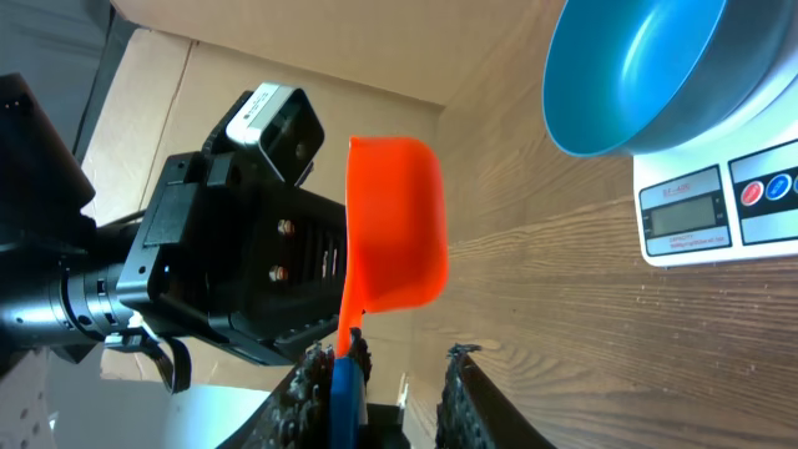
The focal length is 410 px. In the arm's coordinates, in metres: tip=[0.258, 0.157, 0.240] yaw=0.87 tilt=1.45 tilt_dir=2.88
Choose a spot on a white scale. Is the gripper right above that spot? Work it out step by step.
White scale: at (716, 185)
Spot straight below the gripper: right of the picture
Offset right in the picture ≈ -0.033 m
Offset up in the picture ≈ 0.160 m
Picture right, in the arm's axes = (cos(yaw), sin(yaw)) = (cos(0.87), sin(0.87)) = (0.645, 0.764)
Picture up, in the arm's axes = (-sin(yaw), cos(yaw)) = (-0.764, 0.645)
Move = offset right × picture right + offset up × picture up = -0.033 × (0.645, 0.764) + 0.160 × (-0.764, 0.645) = (-0.144, 0.078) m
Target = tip + move = (0.258, 0.157) + (-0.144, 0.078) = (0.114, 0.235) m
Length of the move = √((-0.144)² + 0.078²) = 0.164 m
Lined up (within 0.02 m)? 0.164 ≥ 0.02, so no
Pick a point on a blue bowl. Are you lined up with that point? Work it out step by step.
Blue bowl: at (657, 62)
Spot straight below the gripper: right of the picture
Offset right in the picture ≈ -0.009 m
Offset up in the picture ≈ 0.268 m
Picture right, in the arm's axes = (cos(yaw), sin(yaw)) = (cos(0.87), sin(0.87)) = (0.645, 0.764)
Picture up, in the arm's axes = (-sin(yaw), cos(yaw)) = (-0.764, 0.645)
Move = offset right × picture right + offset up × picture up = -0.009 × (0.645, 0.764) + 0.268 × (-0.764, 0.645) = (-0.211, 0.166) m
Target = tip + move = (0.258, 0.157) + (-0.211, 0.166) = (0.047, 0.323) m
Length of the move = √((-0.211)² + 0.166²) = 0.268 m
Lined up (within 0.02 m)? 0.268 ≥ 0.02, so no
